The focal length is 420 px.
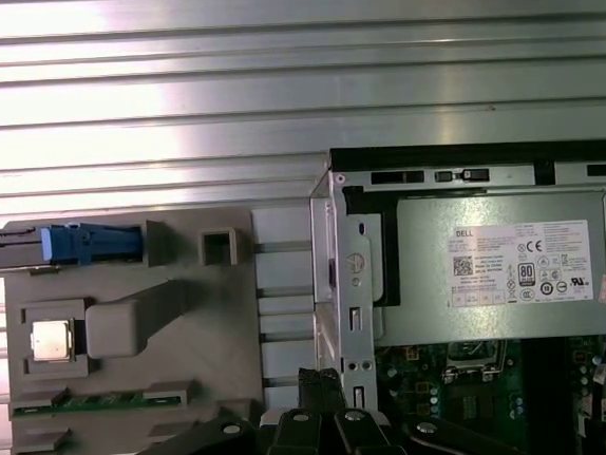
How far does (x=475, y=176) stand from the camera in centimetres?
21.0

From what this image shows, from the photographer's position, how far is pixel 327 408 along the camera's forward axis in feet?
0.430

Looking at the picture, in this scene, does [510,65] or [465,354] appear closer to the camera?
[465,354]

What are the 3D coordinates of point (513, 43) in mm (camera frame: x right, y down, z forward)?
(196, -171, 386)

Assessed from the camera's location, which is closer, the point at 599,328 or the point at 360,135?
the point at 599,328

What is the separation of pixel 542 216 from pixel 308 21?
270mm

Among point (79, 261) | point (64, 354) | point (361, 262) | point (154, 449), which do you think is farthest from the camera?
point (64, 354)

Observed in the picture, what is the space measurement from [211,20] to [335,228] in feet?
0.897

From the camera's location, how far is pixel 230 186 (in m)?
0.373

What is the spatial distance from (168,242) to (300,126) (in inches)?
6.15

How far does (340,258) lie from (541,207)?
0.112 meters

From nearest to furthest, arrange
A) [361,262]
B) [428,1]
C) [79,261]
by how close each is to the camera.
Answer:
[361,262] → [79,261] → [428,1]

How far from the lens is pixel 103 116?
0.369 meters

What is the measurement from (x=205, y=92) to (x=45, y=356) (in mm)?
264

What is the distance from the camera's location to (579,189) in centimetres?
22.1

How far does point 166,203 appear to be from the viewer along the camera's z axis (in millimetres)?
370

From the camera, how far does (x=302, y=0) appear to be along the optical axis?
14.88 inches

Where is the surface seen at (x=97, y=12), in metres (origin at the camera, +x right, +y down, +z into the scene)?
(-0.187, -0.196, 0.370)

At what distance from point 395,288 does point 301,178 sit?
7.51 inches

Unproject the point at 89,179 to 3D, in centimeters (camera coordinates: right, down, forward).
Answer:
(-19.1, -4.3, 36.8)

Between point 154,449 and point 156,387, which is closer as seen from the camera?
point 154,449

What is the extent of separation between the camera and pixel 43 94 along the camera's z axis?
36.8cm

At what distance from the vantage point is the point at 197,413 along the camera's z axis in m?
0.359
